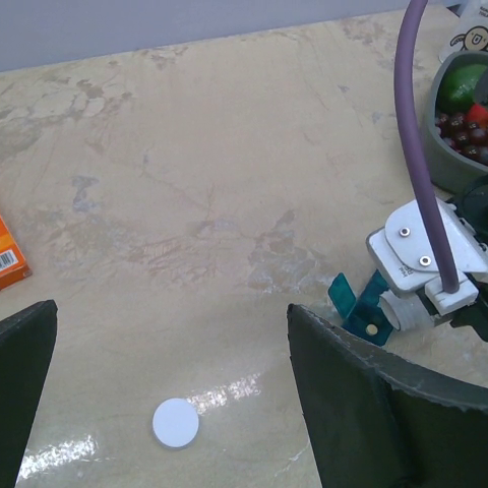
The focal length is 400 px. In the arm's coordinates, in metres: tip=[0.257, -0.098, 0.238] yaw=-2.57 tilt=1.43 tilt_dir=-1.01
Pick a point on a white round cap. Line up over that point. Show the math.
White round cap: pixel (176, 421)
Where the gripper would land: (172, 421)
Offset right in the image ≈ 0.004 m
Offset up in the image ≈ 0.000 m
Image right, in the arm's axes = (cos(yaw), sin(yaw)) = (cos(-2.57), sin(-2.57)) = (-0.841, -0.541)
Image up, in the arm's axes = (-sin(yaw), cos(yaw)) = (0.541, -0.841)
Move = offset right × image right + offset up × image up = 0.004 × (-0.841, -0.541) + 0.000 × (0.541, -0.841) = (-0.003, -0.002) m
New position = tip + move = (0.257, -0.098) + (-0.003, -0.002) = (0.254, -0.100) m
Length of the move = √((-0.003)² + (-0.002)²) = 0.004 m
Lined up already (within 0.02 m)? 0.004 < 0.02, so yes
